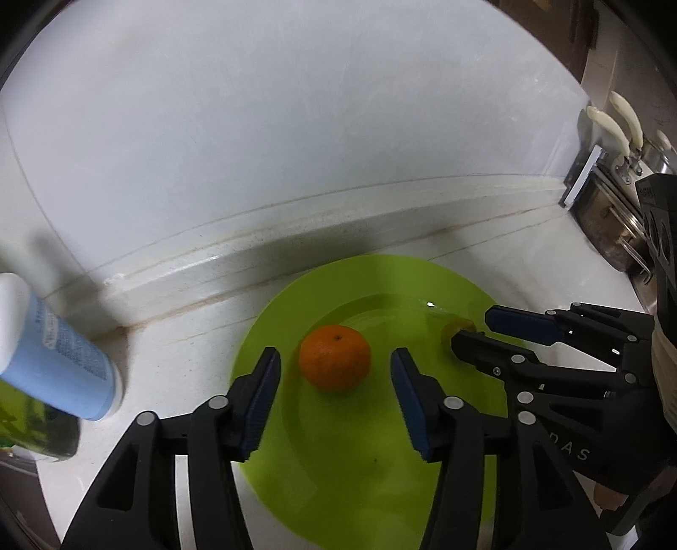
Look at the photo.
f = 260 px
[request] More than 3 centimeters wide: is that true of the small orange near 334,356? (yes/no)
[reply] yes
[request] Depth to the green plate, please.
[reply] about 13.1 centimeters
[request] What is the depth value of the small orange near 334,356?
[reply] about 14.0 centimeters
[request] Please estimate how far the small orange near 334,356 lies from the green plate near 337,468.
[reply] about 7.3 centimeters
